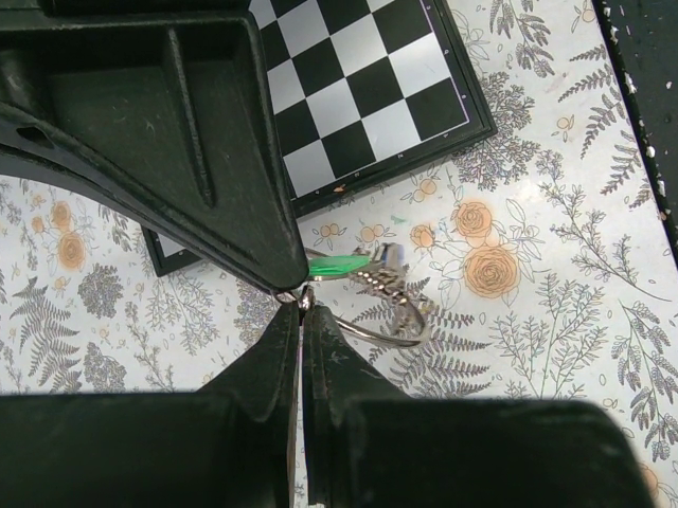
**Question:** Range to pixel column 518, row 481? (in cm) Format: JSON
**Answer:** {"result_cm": 3.0}

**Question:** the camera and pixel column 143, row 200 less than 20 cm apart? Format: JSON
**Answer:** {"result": true}

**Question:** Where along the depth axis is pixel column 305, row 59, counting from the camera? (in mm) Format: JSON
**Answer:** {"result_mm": 364}

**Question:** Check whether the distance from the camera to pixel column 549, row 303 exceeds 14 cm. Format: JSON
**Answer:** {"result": true}

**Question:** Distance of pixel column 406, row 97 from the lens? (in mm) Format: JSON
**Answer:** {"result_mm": 341}

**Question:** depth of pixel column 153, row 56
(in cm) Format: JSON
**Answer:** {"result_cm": 12.2}

